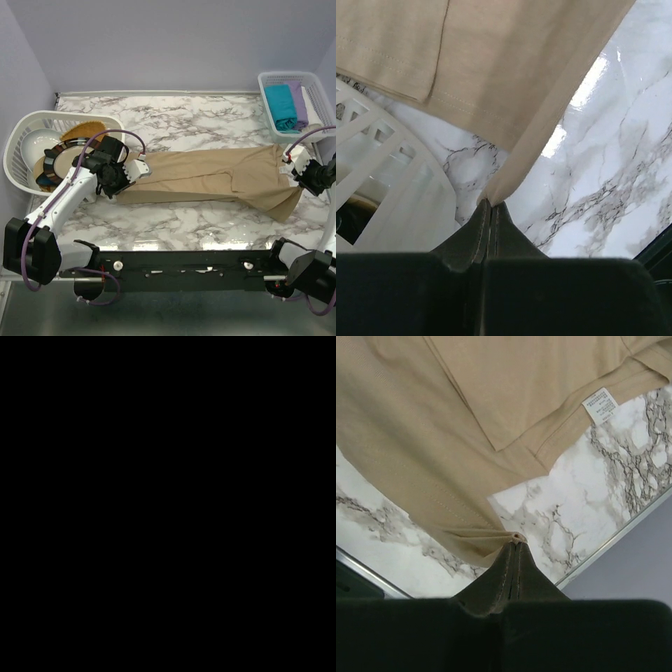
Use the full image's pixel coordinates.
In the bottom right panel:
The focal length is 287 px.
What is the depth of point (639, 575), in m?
0.385
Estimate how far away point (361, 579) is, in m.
0.308
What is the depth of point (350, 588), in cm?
30.8
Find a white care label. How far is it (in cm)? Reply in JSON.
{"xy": [601, 405], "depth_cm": 30.1}
